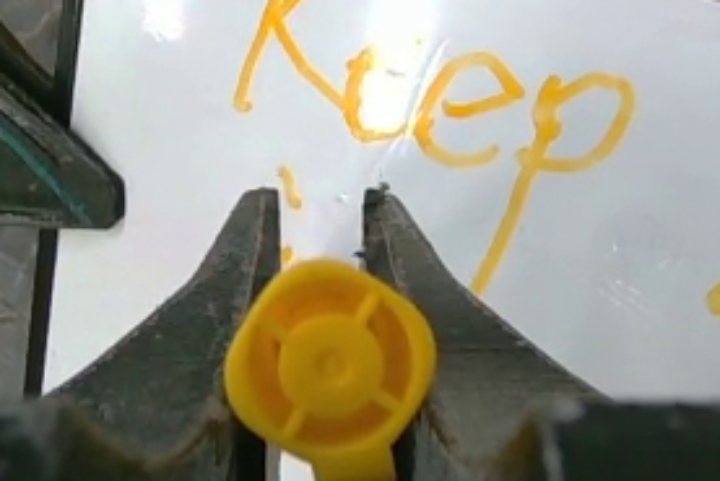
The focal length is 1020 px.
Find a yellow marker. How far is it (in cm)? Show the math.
Position in the image: (328, 370)
Opposite edges: (298, 455), (363, 271)
Size in pixels = √((363 − 298)² + (455 − 271)²) = 195 px
Real size ≈ 1.5 cm
Distance = focal length × real size ÷ size in pixels = 1020 × 1.5 ÷ 195 = 7.8 cm
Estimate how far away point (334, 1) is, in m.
0.214
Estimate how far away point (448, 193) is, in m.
0.210
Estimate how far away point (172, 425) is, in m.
0.073
